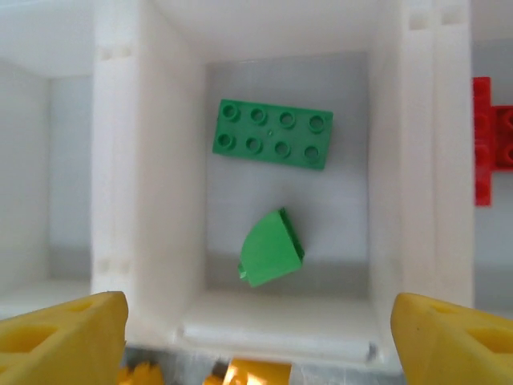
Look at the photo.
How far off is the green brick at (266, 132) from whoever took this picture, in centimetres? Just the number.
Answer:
17.0
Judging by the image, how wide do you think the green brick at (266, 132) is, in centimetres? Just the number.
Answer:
3.0
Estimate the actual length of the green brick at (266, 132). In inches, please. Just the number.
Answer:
2.4
